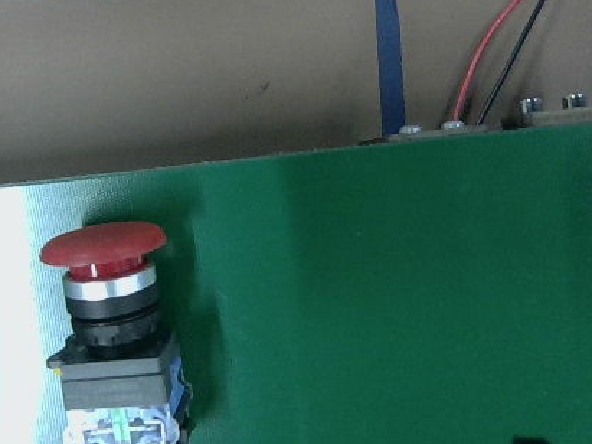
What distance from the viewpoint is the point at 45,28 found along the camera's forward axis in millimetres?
290

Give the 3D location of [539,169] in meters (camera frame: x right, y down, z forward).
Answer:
(0.080, -0.017, 0.227)

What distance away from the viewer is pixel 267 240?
0.754 ft

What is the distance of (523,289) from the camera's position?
0.232 meters

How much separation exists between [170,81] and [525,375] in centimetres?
18.6

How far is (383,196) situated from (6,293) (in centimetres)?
13.7

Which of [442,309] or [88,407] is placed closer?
[88,407]

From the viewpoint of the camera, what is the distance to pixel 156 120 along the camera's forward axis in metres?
0.295

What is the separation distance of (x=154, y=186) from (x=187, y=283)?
0.116 feet

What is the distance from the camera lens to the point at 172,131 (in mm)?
295

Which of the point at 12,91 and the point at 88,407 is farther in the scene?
the point at 12,91

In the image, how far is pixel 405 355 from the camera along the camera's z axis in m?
0.234

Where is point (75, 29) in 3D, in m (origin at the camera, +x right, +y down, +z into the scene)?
(-0.098, -0.085, 0.290)

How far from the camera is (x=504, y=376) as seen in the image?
0.235 metres

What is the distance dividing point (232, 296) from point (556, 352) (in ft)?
0.368

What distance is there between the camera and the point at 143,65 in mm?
292

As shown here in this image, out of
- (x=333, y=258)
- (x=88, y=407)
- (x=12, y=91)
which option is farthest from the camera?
(x=12, y=91)

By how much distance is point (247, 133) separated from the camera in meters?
0.296

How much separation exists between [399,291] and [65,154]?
163 millimetres

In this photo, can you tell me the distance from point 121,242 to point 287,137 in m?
0.109

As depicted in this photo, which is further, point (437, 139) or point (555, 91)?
point (555, 91)

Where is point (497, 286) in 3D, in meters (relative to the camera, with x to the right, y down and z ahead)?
(0.068, 0.022, 0.232)

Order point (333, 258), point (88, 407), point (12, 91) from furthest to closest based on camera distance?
point (12, 91), point (333, 258), point (88, 407)
